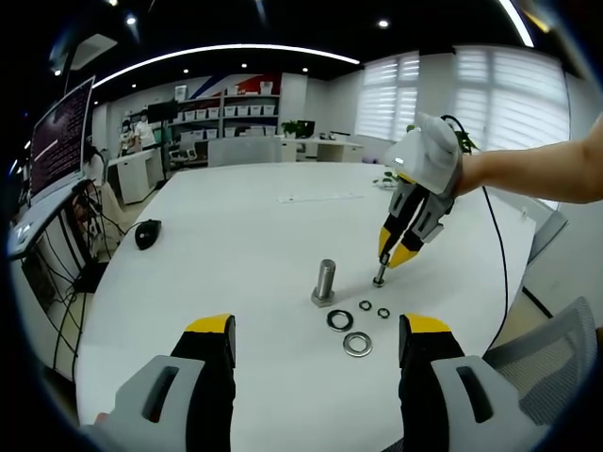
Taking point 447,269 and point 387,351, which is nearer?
point 387,351

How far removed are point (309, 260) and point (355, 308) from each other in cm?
12.3

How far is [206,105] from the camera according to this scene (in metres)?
3.945

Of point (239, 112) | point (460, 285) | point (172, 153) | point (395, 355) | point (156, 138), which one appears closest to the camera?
point (395, 355)

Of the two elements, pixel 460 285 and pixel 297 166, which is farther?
pixel 297 166

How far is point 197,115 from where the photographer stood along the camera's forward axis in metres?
3.891

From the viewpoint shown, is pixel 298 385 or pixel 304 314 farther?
pixel 304 314

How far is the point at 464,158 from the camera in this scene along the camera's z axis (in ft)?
0.574

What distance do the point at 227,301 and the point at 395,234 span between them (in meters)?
0.253

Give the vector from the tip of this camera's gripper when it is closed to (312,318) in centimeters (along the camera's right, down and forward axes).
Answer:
(-0.3, 5.5, 12.2)

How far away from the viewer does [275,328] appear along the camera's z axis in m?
0.219

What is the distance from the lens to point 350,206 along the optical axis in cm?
58.3

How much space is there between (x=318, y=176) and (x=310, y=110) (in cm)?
545.5

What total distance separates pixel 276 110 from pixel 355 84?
2201mm

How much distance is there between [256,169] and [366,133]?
12.468 feet

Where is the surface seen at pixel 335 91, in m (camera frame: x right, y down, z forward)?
(0.718, -4.103, 4.813)

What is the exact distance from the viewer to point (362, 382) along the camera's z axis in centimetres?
16.1

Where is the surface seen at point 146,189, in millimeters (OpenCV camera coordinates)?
(-2914, -718, 2552)

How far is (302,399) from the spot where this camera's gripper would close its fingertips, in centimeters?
11.2

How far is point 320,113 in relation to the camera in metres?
5.306

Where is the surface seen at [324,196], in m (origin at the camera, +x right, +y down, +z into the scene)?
(0.042, -0.111, 0.639)

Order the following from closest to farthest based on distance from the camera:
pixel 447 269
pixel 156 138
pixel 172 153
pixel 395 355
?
pixel 395 355 → pixel 447 269 → pixel 156 138 → pixel 172 153

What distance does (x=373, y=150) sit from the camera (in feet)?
12.186

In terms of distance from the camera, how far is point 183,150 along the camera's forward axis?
11.677 ft

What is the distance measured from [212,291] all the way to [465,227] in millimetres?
761

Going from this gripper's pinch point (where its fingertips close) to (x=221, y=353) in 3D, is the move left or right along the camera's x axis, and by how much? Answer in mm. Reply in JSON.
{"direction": "left", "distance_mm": 42}

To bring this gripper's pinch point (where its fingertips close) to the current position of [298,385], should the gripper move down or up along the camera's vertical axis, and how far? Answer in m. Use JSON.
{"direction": "down", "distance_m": 0.100}
